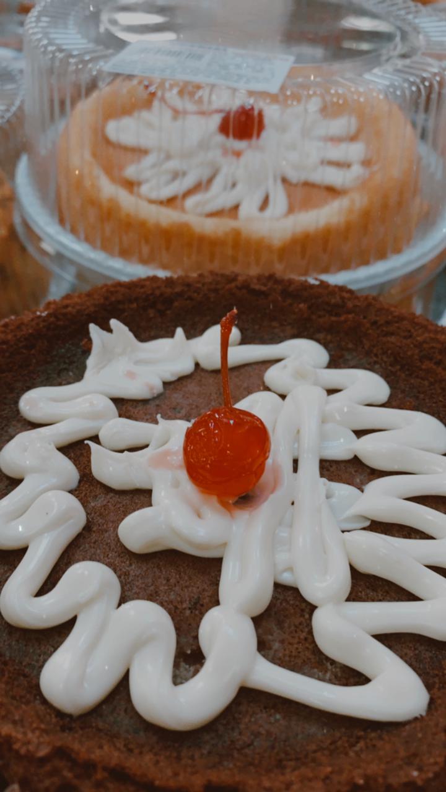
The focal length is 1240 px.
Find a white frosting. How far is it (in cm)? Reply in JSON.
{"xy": [236, 160], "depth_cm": 68.6}
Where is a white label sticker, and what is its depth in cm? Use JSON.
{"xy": [202, 65], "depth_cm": 67.8}
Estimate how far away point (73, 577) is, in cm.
47.8
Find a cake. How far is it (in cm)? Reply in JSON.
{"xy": [239, 176], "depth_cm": 68.3}
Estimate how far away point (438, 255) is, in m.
0.71
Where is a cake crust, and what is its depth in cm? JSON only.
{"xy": [223, 234], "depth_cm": 67.3}
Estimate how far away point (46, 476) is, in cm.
51.3
